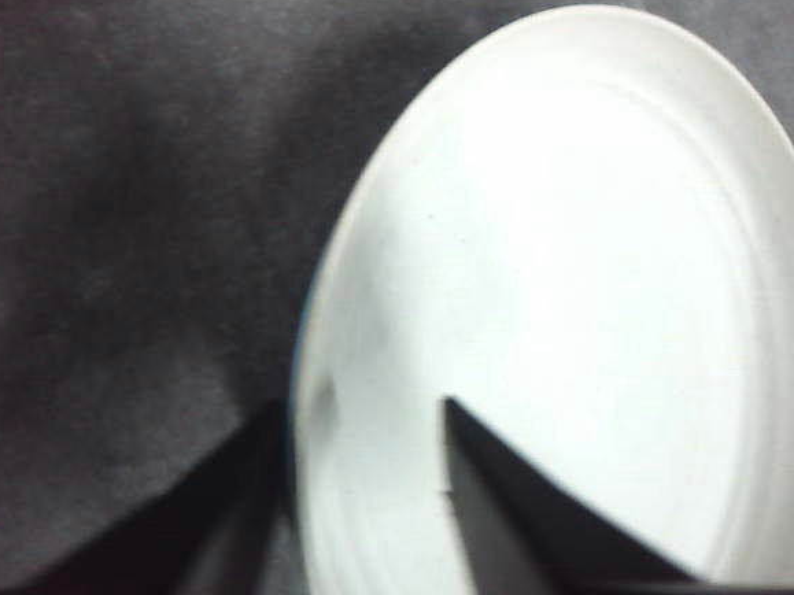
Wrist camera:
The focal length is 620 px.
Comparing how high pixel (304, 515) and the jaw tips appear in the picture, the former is lower.
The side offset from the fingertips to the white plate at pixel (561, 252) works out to 57 millimetres to the right.
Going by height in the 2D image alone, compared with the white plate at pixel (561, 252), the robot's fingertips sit lower.
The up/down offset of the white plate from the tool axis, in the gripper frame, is 10 millimetres up.
